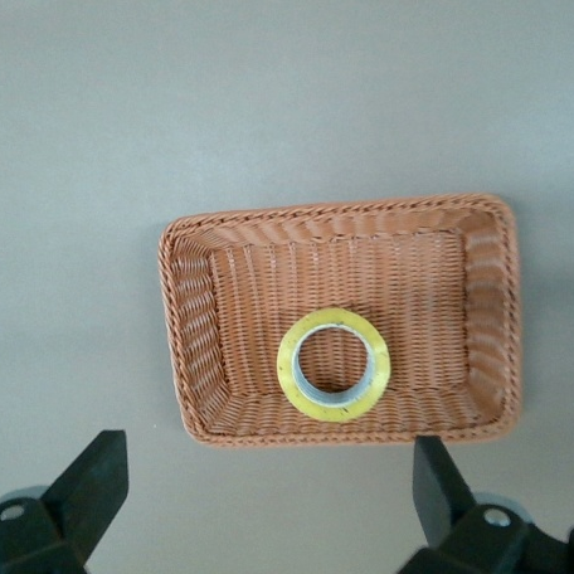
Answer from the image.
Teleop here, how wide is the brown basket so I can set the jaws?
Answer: roughly 24.2 centimetres
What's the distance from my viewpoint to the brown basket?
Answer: roughly 52.2 centimetres
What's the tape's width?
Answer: roughly 11.3 centimetres
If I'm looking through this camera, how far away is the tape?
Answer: roughly 48.8 centimetres
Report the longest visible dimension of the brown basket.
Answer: roughly 34.7 centimetres
